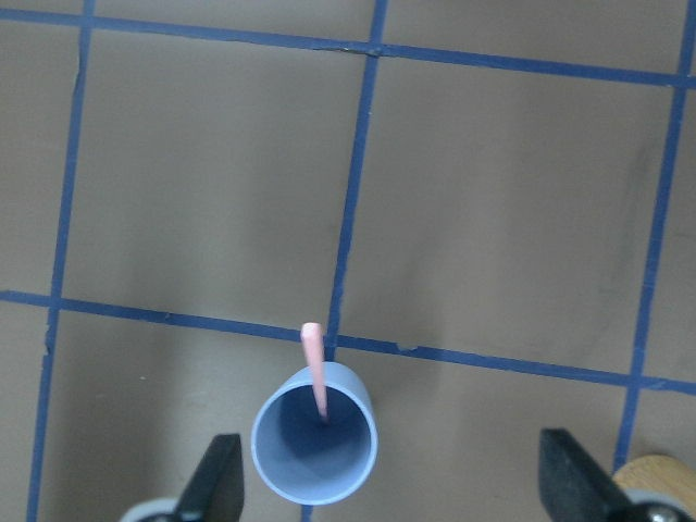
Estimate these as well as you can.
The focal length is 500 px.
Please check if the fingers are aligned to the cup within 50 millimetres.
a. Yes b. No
b

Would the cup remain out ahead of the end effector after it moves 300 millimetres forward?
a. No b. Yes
a

